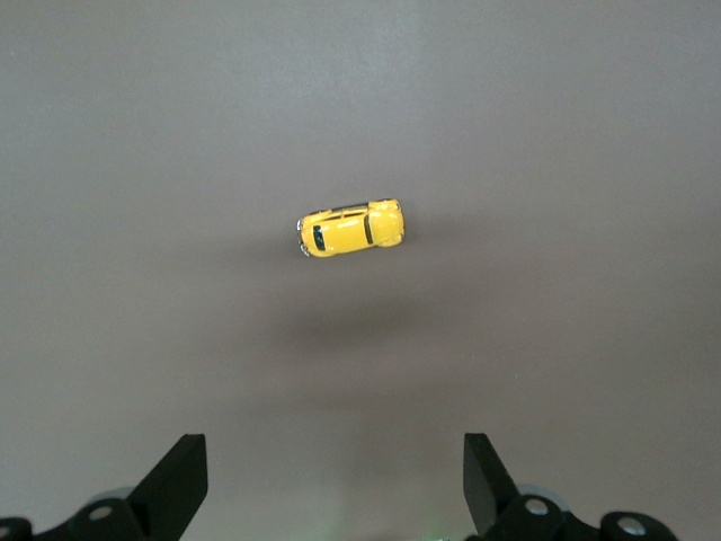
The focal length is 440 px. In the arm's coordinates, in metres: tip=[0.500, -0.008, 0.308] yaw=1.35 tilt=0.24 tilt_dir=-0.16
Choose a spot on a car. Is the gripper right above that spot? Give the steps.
Car: pixel (350, 229)
Spot straight below the gripper: (348, 245)
Offset right in the image ≈ 0.002 m
Offset up in the image ≈ 0.017 m
Image right, in the arm's axes = (cos(yaw), sin(yaw)) = (cos(1.35), sin(1.35)) = (0.219, 0.976)
Image up, in the arm's axes = (-sin(yaw), cos(yaw)) = (-0.976, 0.219)
Move = offset right · image right + offset up · image up = 0.002 · (0.219, 0.976) + 0.017 · (-0.976, 0.219) = (-0.016, 0.006) m
Target = tip + move = (0.500, -0.008) + (-0.016, 0.006) = (0.484, -0.002) m
Length of the move = √((-0.016)² + 0.006²) = 0.017 m
Lined up (within 0.02 m)? 0.017 < 0.02, so yes
